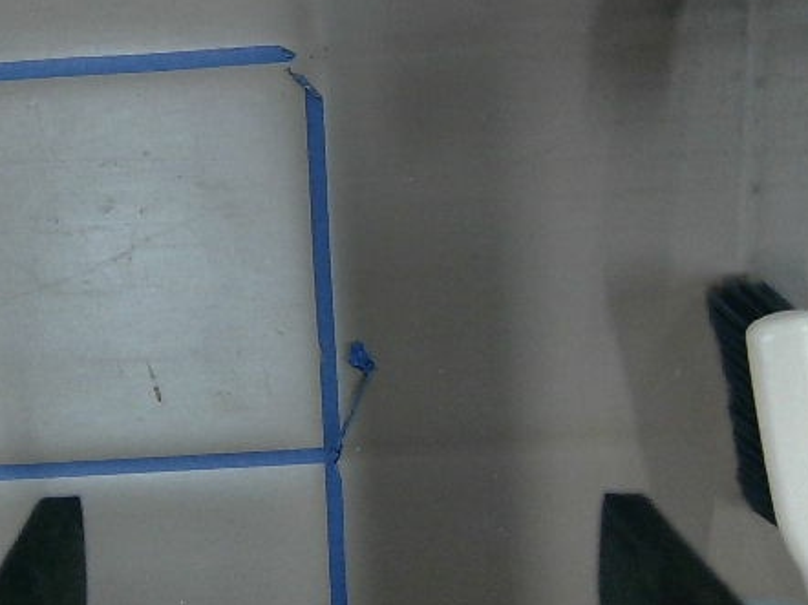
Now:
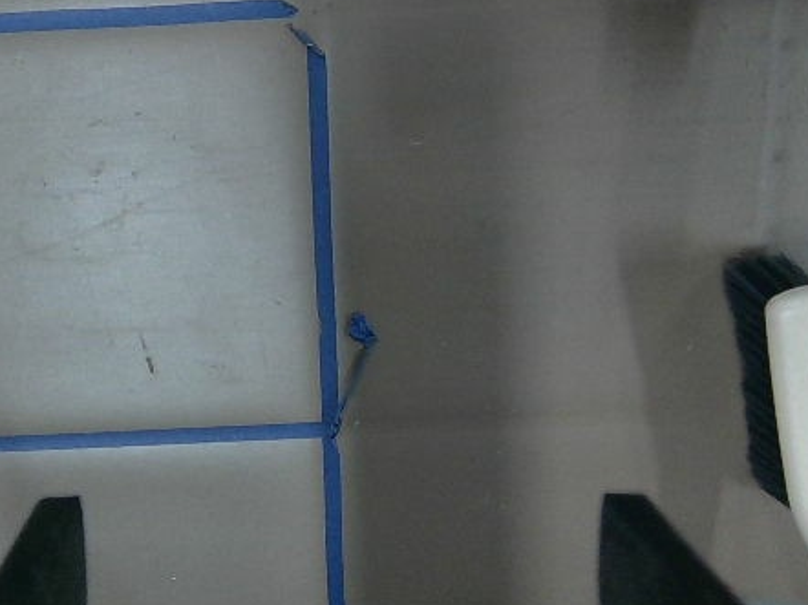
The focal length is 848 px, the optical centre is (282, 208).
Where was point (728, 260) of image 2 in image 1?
[711, 288]
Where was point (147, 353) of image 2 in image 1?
[155, 382]
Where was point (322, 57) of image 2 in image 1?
[319, 99]
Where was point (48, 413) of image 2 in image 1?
[60, 442]
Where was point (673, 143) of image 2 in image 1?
[655, 176]
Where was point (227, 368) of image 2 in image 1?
[232, 396]
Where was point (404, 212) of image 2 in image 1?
[400, 245]
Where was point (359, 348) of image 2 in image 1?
[358, 375]
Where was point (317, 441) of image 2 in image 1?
[319, 466]
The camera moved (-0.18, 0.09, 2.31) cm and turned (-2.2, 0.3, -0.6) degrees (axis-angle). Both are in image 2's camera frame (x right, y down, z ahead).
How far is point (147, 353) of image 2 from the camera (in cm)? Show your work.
Match in image 1: (155, 382)
Lens distortion: small
Corrected for the turn = (155, 382) rotated by (2.2, -0.3, 0.6) degrees = (150, 347)
Shift in y = 347 - 353 = -6 px, too small to triangulate
Depth: about 48.1 cm
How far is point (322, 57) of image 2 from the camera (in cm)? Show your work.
Match in image 1: (319, 99)
Lens distortion: small
Corrected for the turn = (319, 99) rotated by (2.2, -0.3, 0.6) degrees = (316, 66)
Shift in y = 66 - 57 = 9 px, too small to triangulate
Depth: about 44.5 cm
